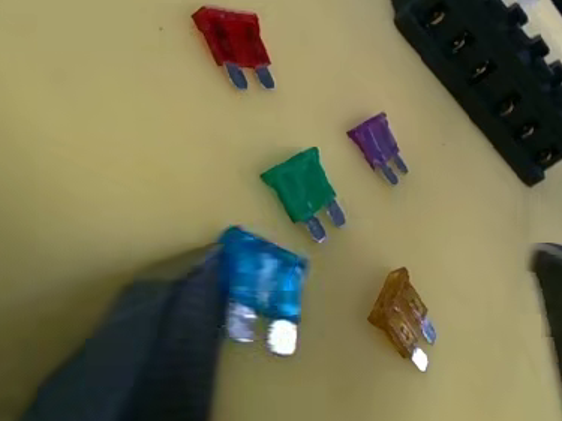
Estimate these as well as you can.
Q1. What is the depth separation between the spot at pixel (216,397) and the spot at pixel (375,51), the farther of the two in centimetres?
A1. 11.2

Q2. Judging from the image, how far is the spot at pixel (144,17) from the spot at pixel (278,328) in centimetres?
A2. 7.0

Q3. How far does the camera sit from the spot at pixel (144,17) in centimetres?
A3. 12.3

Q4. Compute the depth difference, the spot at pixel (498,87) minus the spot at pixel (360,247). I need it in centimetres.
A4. 9.3

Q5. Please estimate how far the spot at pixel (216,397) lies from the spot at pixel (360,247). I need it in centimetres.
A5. 5.9

